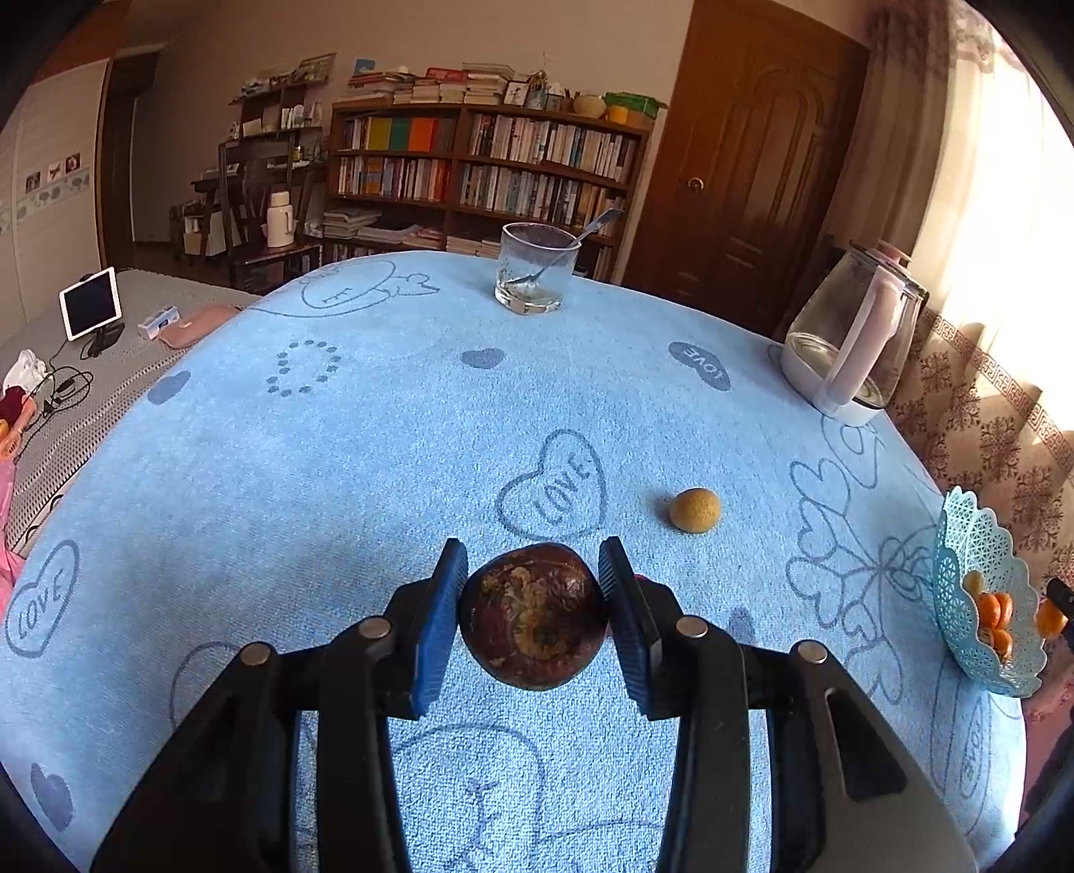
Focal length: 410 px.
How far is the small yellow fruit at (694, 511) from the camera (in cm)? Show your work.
Real size ≈ 2.5 cm
Opposite edges: (694, 487), (694, 534)
Apparent size = 534 − 487 = 47 px
Depth = focal length × real size ÷ apparent size = 410 × 2.5 ÷ 47 = 21.8 cm
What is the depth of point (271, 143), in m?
1.27
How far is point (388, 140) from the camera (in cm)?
161.0
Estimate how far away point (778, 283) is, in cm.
164.4
